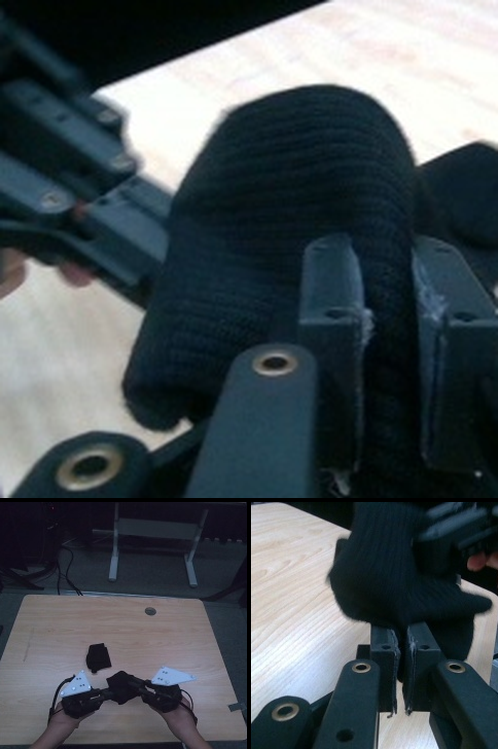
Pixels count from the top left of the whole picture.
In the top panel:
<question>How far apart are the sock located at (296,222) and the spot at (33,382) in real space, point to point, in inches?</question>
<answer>9.0 inches</answer>
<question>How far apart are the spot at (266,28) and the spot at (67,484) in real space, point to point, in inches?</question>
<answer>21.9 inches</answer>
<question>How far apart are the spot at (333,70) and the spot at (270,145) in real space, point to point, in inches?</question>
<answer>15.5 inches</answer>
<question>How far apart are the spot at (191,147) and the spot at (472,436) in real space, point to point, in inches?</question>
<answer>14.6 inches</answer>
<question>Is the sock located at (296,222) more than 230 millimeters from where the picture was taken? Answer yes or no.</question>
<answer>no</answer>
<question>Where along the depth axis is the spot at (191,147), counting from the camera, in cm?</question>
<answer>42.0 centimeters</answer>
